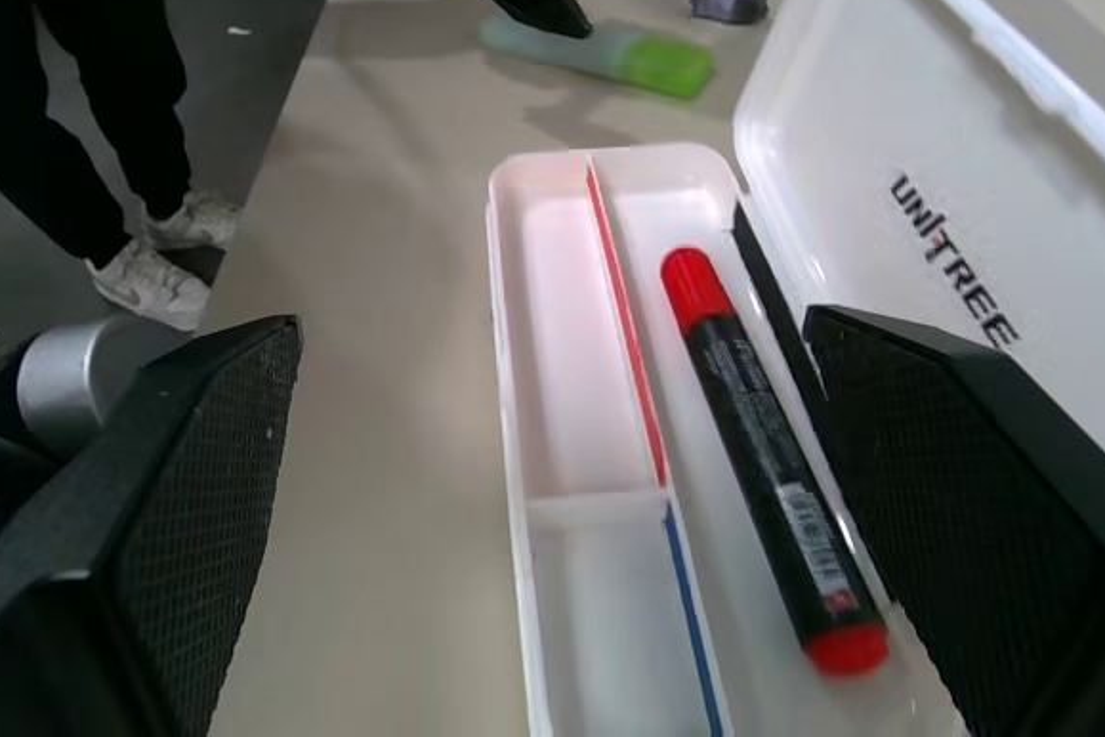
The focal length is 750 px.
> Of the two upright gridlines in a rule-of-thirds overlay, which one, left or right, is closer to the lid?
right
> Should someone behind the camera, looking the same way, grab the lid with their right or left hand to avoid reaching across their body?
right
